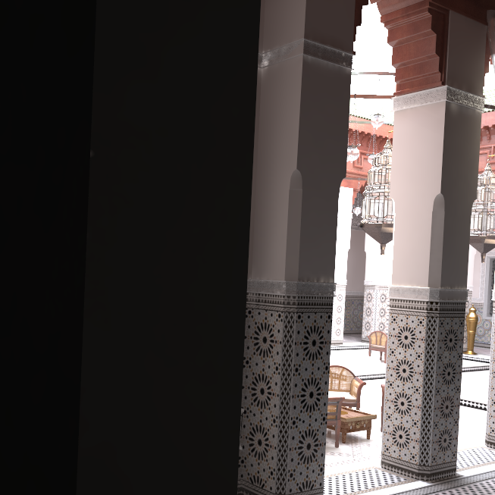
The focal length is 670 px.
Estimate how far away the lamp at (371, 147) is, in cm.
575.8
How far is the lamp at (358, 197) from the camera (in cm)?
660.7
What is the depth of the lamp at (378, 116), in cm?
436.4
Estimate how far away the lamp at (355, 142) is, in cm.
359.7
